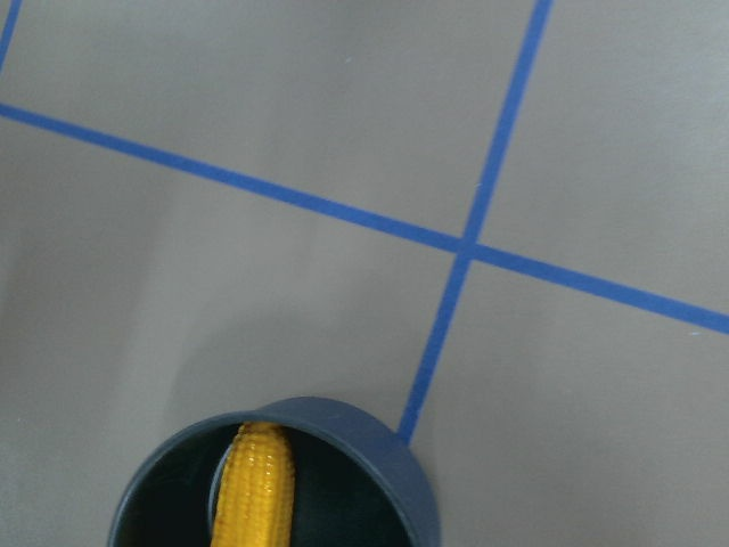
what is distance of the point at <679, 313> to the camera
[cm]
~29.2 centimeters
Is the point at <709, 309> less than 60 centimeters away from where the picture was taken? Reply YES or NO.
YES
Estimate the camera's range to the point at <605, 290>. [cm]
~30.2 centimeters
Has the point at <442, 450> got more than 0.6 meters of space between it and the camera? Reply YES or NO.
NO
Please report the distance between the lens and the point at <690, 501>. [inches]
~11.2 inches
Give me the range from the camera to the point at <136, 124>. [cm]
~38.3 centimeters
